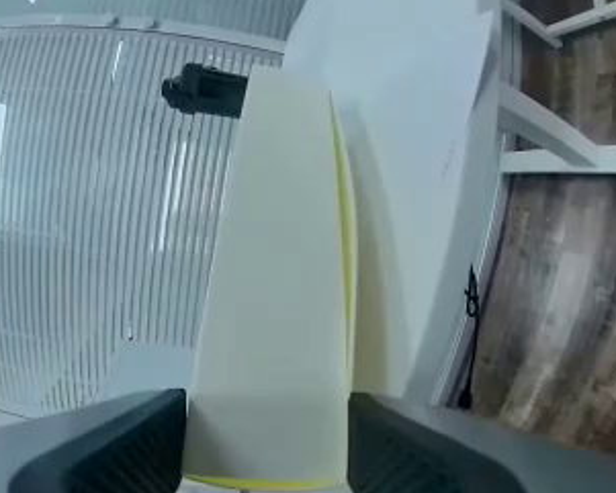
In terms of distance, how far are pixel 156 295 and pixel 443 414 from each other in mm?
740

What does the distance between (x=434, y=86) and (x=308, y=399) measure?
161 millimetres

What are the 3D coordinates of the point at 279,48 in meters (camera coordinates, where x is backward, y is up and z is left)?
(-0.645, 0.464, 0.058)

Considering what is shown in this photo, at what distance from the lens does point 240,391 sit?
0.315 ft

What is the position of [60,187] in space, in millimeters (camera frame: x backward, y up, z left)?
(-584, 143, 579)

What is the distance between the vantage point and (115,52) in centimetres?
56.3

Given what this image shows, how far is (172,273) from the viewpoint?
27.24 inches

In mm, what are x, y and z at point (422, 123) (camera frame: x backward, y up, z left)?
(-158, 66, -63)

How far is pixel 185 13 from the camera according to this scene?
57.8cm

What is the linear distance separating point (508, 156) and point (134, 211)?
102.7cm

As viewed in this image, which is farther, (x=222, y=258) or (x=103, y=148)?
(x=103, y=148)

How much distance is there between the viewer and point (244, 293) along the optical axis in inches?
4.27

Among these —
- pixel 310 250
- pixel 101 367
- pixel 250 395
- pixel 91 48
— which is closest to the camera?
pixel 250 395

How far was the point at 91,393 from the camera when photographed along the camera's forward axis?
2.225 feet

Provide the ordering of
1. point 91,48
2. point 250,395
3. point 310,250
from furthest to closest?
point 91,48, point 310,250, point 250,395

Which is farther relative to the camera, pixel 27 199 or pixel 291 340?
pixel 27 199

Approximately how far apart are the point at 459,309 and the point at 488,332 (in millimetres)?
909

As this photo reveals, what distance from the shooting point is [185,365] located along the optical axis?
0.537m

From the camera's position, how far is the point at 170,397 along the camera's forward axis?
82 mm

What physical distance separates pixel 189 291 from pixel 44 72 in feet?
2.150

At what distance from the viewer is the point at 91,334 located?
0.658 m

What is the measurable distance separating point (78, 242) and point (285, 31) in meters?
0.713

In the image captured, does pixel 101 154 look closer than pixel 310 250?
No
